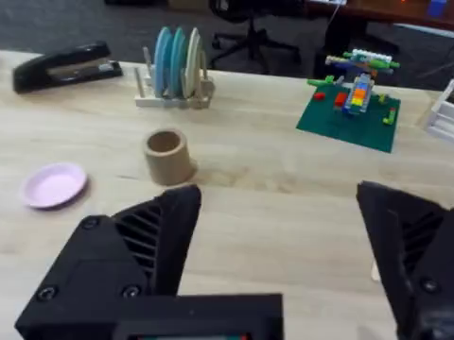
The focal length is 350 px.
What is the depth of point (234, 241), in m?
0.428
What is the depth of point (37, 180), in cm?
46.9
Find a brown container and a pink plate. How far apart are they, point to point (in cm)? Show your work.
Brown container: pixel (167, 155), depth ≈ 44.7 cm
Pink plate: pixel (55, 184), depth ≈ 47.0 cm
Offset in the image plane ≈ 16.5 cm
Depth offset = 47.0 - 44.7 = 2.3 cm
Total distance = √(offset in the image plane² + depth offset²) = √(16.5² + 2.3²) = 16.7 cm
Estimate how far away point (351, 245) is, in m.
0.432
